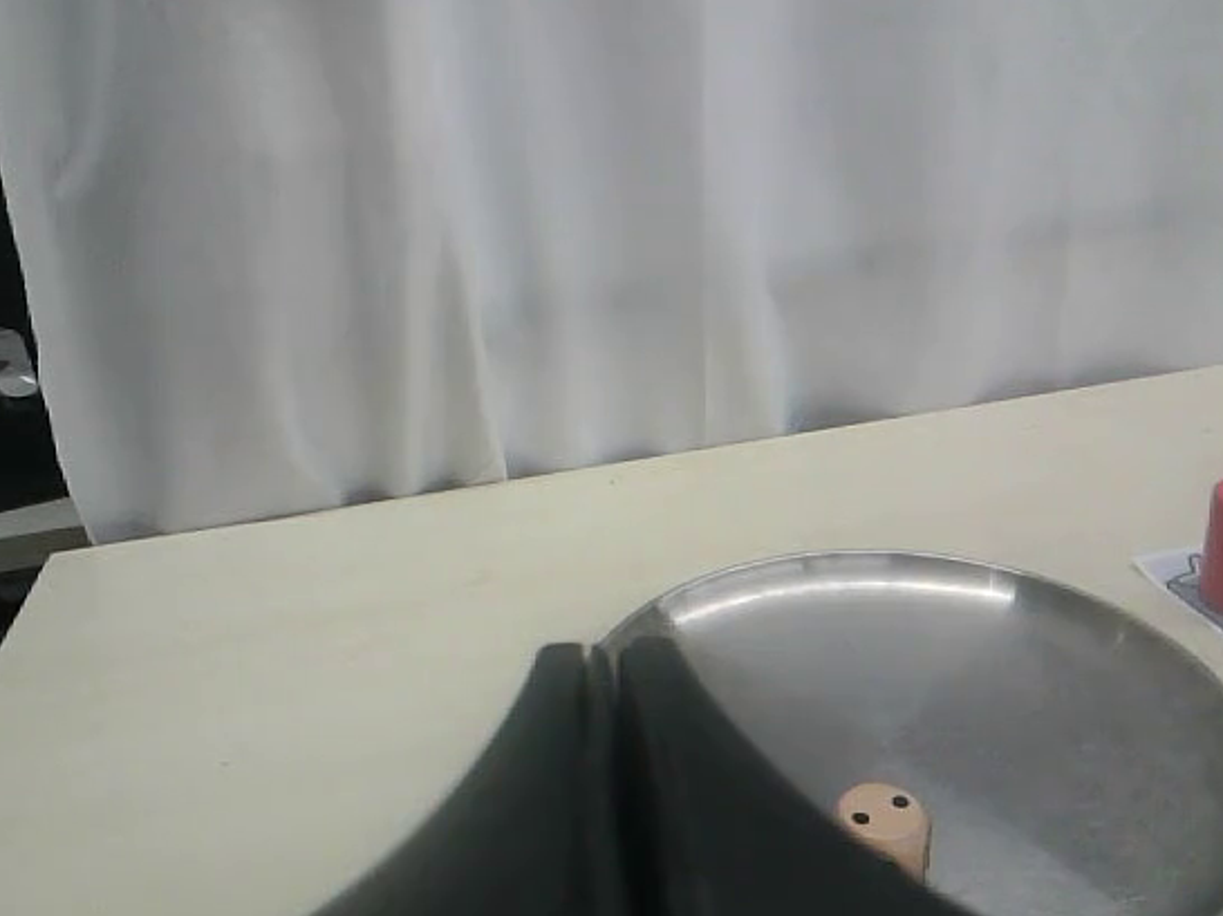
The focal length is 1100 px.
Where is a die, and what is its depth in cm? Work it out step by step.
Pixel: (885, 825)
Edges: (847, 790), (928, 847)
Size in the image = √((928 − 847)² + (847 − 790)²) = 99 px
Real size ≈ 3.2 cm
Distance from the camera = focal length × real size / size in the image = 1100 × 3.2 / 99 = 35.6 cm
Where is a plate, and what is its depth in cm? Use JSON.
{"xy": [1056, 731], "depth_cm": 42.7}
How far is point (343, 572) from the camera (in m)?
0.611
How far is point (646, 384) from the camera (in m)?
0.701
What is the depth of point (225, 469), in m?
0.666
